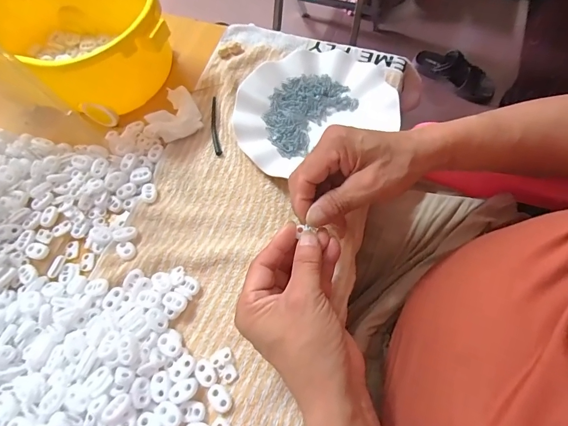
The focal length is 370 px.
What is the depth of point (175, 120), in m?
0.42
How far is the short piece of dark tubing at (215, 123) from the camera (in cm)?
43.6
